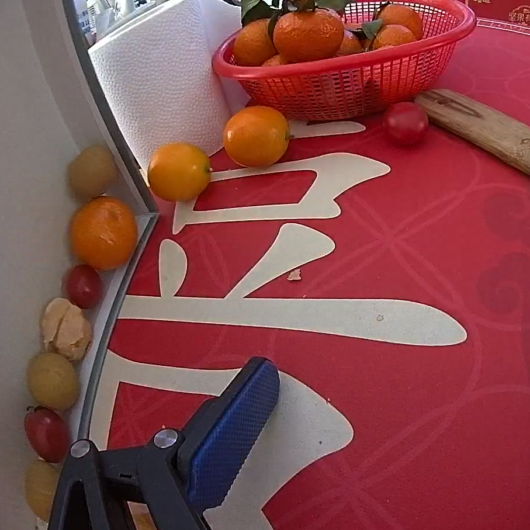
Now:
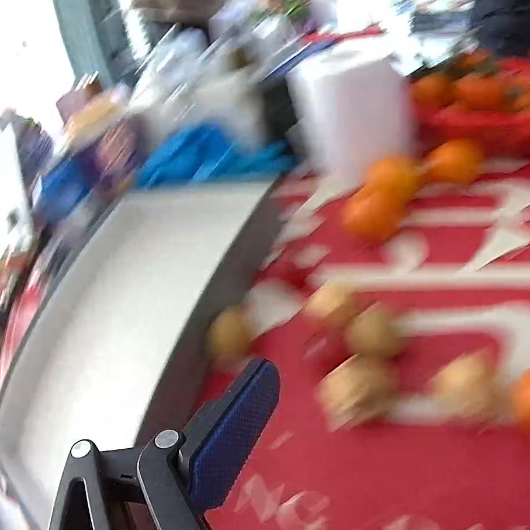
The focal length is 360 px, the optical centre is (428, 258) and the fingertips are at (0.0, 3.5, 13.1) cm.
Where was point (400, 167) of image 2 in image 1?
[179, 150]
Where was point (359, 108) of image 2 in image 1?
[150, 75]
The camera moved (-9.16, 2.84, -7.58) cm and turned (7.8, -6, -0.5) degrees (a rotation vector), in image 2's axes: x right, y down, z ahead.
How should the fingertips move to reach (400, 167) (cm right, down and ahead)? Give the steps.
Match in image 1: (179, 150)
Lens distortion: too large to triangulate
Depth by eye ~ 24.0 cm
Right of the camera = (x - centre x) * depth / focal length = (400 - 428) * 24.0 / 360 = -1.9 cm
Down from the camera = (y - centre y) * depth / focal length = (167 - 258) * 24.0 / 360 = -6.1 cm
From the fingertips = (right, down, depth) - fingertips = (-1.9, -6.1, 24.0) - (0.0, 3.5, 13.1) = (-1.9, -9.6, 10.9) cm
Between the fingers? no
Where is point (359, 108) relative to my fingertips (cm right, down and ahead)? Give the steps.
Match in image 1: (150, 75)
Lens distortion: too large to triangulate
Depth by eye ~ 23.1 cm
Right of the camera ~ -4.8 cm
Down from the camera ~ -10.4 cm
From the fingertips = (right, down, depth) - fingertips = (-4.8, -10.4, 23.1) - (0.0, 3.5, 13.1) = (-4.8, -13.9, 10.0) cm
Between the fingers? no
